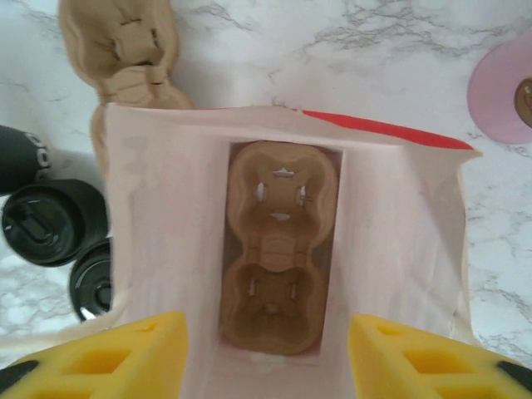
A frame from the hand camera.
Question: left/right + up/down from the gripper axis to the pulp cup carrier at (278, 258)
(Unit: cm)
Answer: right by 1.0 centimeters, then down by 11.4 centimeters

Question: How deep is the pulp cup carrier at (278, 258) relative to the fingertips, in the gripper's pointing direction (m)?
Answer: 0.203 meters

